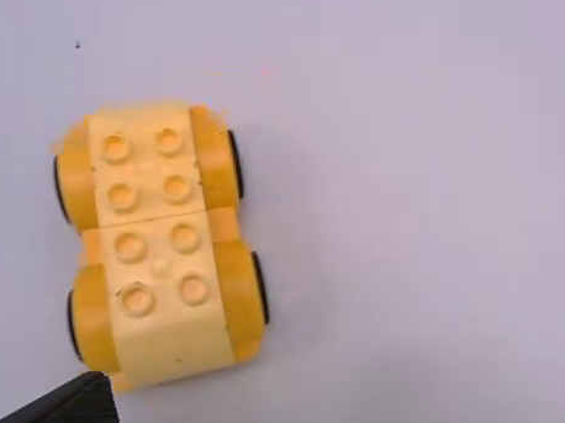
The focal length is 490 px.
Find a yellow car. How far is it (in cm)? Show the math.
Position in the image: (163, 244)
Edges: (129, 106), (179, 378)
Span in pixels = √((179 - 129)² + (378 - 106)²) = 277 px
Actual span ≈ 8.7 cm
Distance = focal length · actual span / span in pixels = 490 · 8.7 / 277 = 15.4 cm
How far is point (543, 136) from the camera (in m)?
0.233
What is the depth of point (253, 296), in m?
0.153
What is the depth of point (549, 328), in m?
0.204
